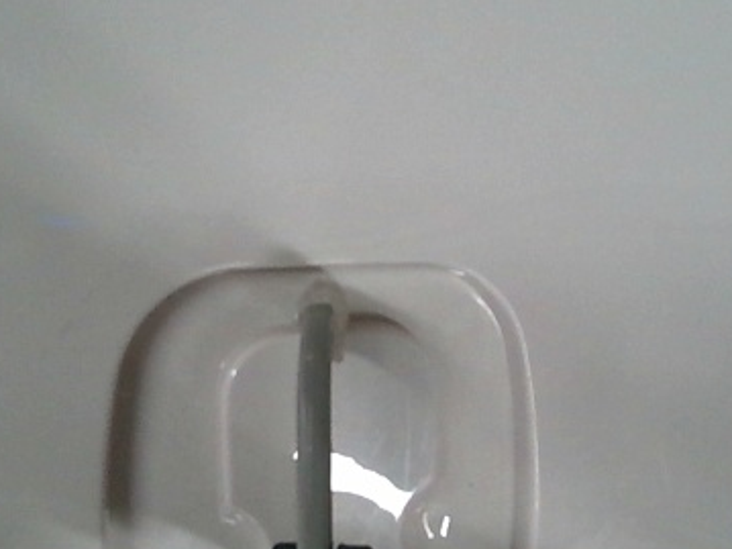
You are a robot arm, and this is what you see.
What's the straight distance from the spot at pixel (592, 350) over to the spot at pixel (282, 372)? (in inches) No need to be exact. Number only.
3
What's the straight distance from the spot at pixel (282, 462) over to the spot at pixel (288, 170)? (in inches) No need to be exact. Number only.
3
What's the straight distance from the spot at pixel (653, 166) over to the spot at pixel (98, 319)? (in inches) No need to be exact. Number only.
5
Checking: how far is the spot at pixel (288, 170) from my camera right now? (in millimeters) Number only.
178
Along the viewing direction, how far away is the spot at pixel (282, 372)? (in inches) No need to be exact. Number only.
7
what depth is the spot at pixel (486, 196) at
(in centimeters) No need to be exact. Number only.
19
